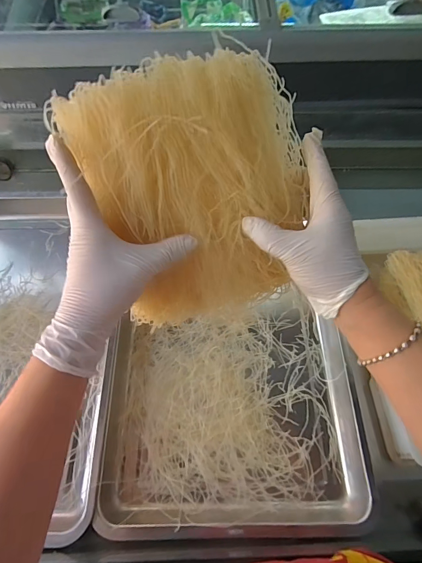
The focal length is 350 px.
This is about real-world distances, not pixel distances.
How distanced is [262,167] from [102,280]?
0.519 feet

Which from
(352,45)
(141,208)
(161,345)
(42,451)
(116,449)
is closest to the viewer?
(42,451)

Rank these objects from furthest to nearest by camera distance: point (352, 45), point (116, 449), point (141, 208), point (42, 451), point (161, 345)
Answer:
point (352, 45), point (161, 345), point (116, 449), point (141, 208), point (42, 451)

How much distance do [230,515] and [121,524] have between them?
0.150 metres

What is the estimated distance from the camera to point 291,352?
62.9 cm

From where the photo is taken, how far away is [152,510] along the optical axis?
50.9cm

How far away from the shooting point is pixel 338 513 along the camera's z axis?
49.6cm

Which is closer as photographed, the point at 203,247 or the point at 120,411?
the point at 203,247

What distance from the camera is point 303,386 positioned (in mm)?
602

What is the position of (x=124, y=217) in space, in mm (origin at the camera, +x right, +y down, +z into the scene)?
(-72, -53, 293)

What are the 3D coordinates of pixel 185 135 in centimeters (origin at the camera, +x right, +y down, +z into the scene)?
(-2.0, -11.3, 27.5)

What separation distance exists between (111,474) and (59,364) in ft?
1.150

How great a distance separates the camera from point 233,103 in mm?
270

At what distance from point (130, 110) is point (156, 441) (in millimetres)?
473

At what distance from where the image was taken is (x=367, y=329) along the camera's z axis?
0.280 metres

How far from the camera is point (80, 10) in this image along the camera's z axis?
1520mm

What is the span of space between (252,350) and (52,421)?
42.5 centimetres

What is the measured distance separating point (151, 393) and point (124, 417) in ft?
0.179

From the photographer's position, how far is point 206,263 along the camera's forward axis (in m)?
0.308

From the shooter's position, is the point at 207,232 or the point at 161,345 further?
the point at 161,345

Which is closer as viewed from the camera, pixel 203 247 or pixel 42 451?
pixel 42 451

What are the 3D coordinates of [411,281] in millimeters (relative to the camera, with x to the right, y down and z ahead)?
(342, 0, 601)

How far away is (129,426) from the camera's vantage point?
1.843 feet
